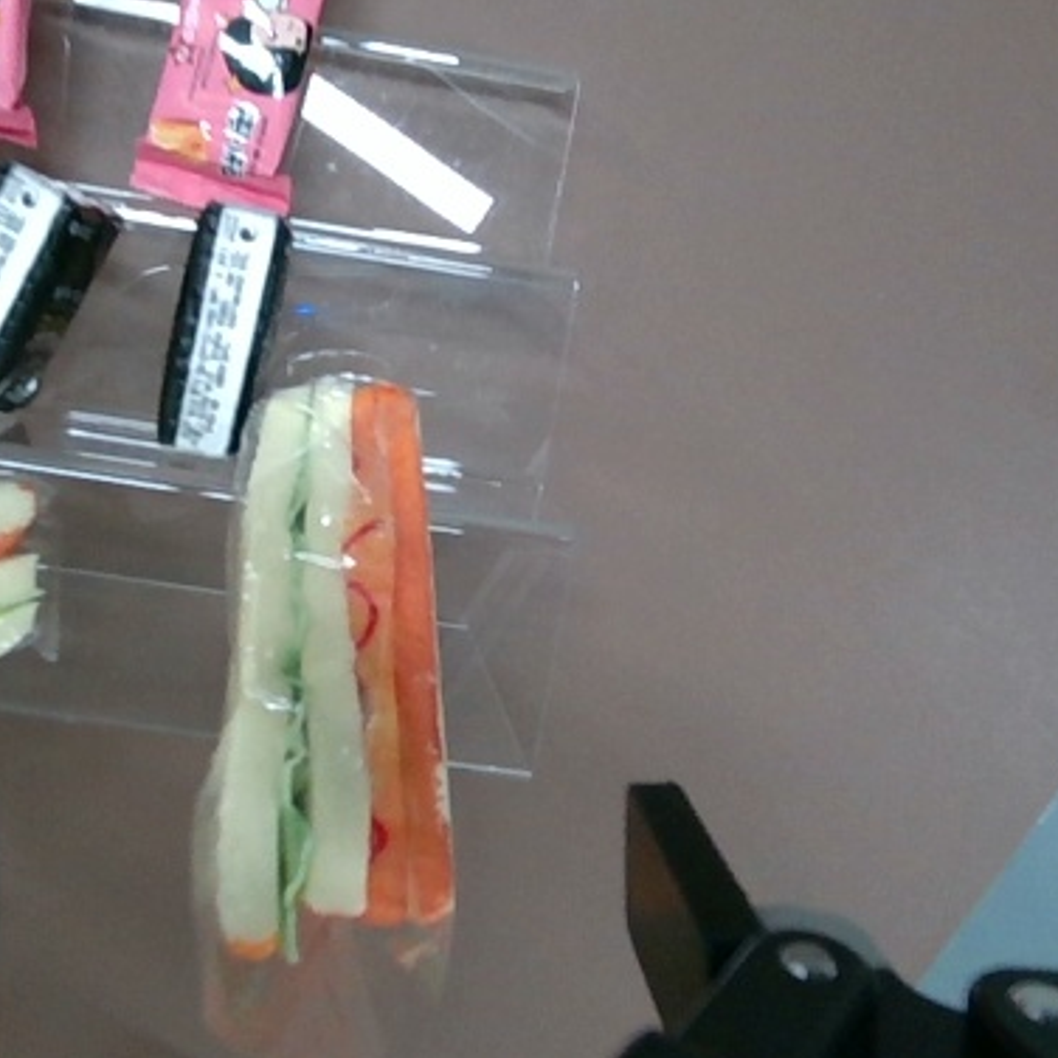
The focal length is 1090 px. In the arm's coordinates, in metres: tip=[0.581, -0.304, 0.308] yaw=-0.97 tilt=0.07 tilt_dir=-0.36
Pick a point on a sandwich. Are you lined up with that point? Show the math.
Sandwich: pixel (336, 676)
Going straight down, the gripper lands at: (323, 603)
Offset right in the image: about 0.003 m
Offset up in the image: about -0.015 m
Image right, in the arm's axes = (cos(yaw), sin(yaw)) = (cos(-0.97), sin(-0.97)) = (0.565, -0.825)
Image up, in the arm's axes = (-sin(yaw), cos(yaw)) = (0.825, 0.565)
Move = offset right * image right + offset up * image up = 0.003 * (0.565, -0.825) + (-0.015) * (0.825, 0.565) = (-0.011, -0.011) m
Target = tip + move = (0.581, -0.304) + (-0.011, -0.011) = (0.570, -0.315) m
Distance to move = sqrt((-0.011)^2 + (-0.011)^2) = 0.016 m
Lined up (within 0.02 m)? 0.016 < 0.02, so yes
